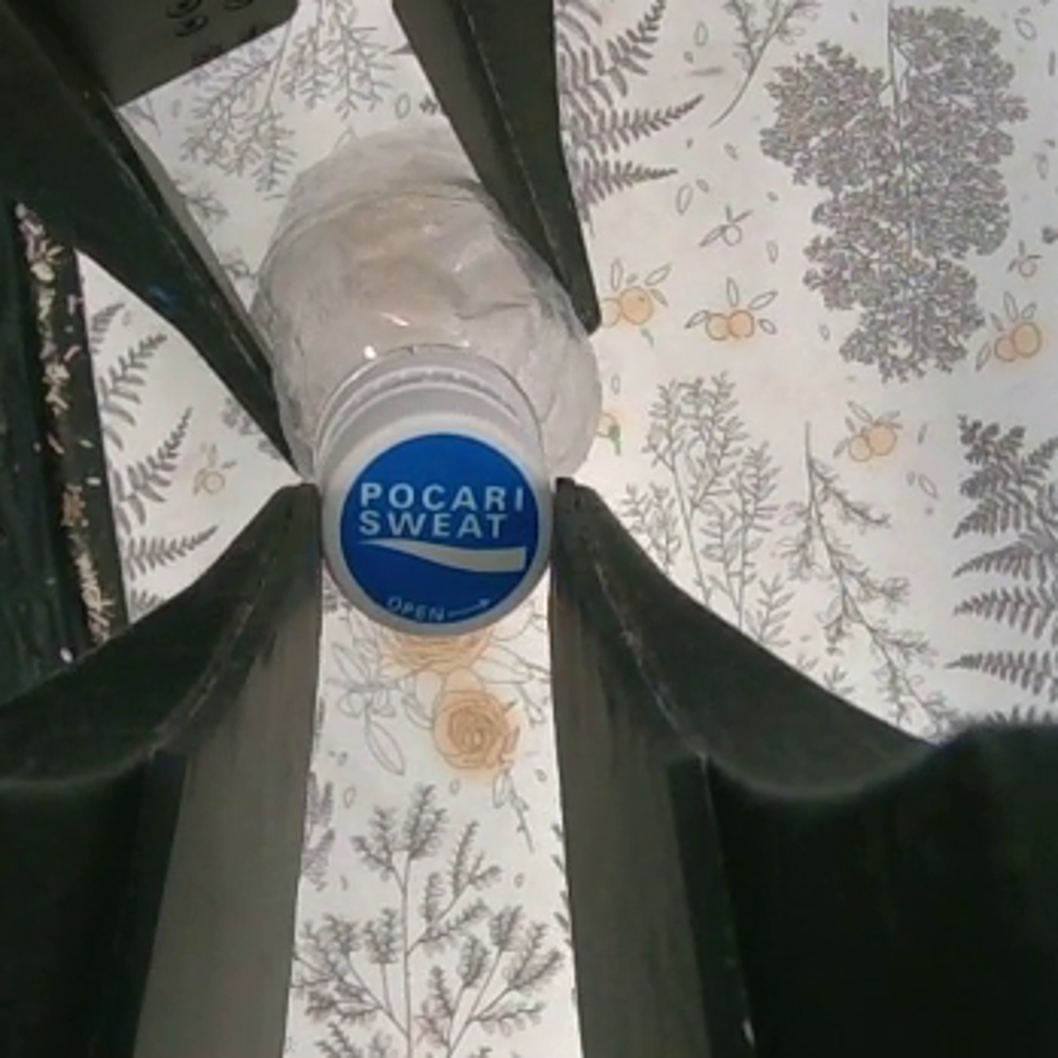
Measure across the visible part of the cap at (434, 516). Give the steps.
Real size ≈ 3.7 cm
Opposite edges: (434, 351), (434, 633)
Size in pixels = 633 - 351 = 282 px
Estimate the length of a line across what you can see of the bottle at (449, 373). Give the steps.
Real size ≈ 5.0 cm
Opposite edges: (286, 427), (581, 331)
Size in pixels = √((581 - 286)² + (427 - 331)²) = 310 px
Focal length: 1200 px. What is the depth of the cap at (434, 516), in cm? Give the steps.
Distance = focal length × real size / size in pixels = 1200 × 3.7 / 282 = 15.7 cm
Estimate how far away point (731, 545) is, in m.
0.41
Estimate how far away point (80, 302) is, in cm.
45.3
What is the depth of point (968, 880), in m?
0.03
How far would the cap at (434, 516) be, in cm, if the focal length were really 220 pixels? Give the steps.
Distance = focal length × real size / size in pixels = 220 × 3.7 / 282 = 2.9 cm
